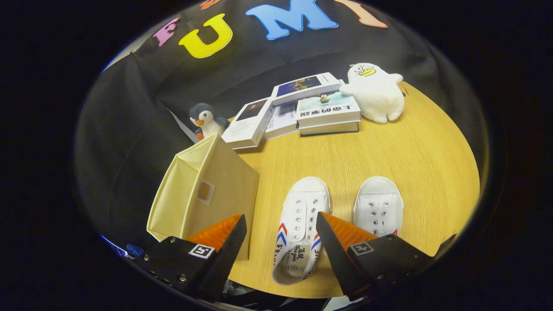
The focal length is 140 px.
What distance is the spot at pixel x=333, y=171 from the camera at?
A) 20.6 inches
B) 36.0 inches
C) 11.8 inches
C) 11.8 inches
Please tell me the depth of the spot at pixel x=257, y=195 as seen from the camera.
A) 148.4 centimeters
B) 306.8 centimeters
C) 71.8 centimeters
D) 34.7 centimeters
D) 34.7 centimeters
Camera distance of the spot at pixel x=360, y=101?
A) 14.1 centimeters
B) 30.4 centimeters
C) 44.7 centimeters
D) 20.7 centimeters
B) 30.4 centimeters
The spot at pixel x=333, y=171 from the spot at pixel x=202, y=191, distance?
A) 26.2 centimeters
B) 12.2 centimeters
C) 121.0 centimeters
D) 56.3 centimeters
A) 26.2 centimeters
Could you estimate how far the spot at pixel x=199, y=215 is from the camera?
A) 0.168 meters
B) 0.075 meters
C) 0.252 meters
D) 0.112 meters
A) 0.168 meters
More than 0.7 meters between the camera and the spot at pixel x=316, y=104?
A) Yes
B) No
B) No
